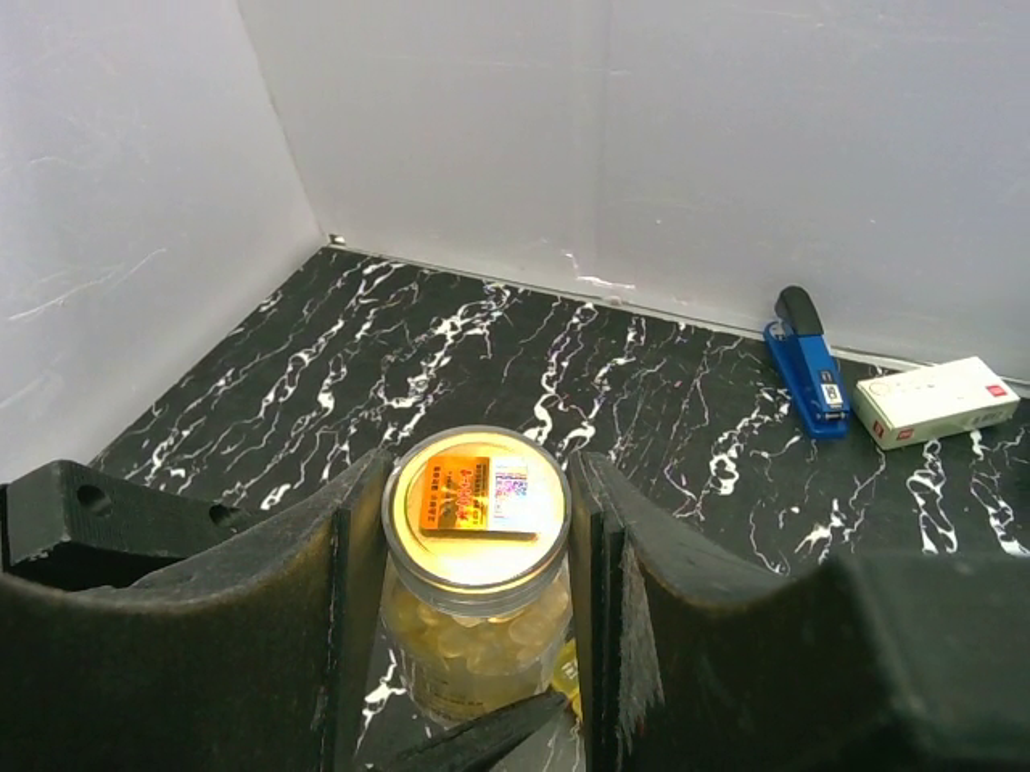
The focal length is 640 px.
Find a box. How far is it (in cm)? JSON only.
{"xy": [927, 402], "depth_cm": 52.8}
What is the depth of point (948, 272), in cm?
56.4
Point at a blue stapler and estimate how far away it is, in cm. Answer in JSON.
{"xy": [795, 341], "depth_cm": 58.5}
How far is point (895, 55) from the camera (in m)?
0.473
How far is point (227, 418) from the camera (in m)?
0.636
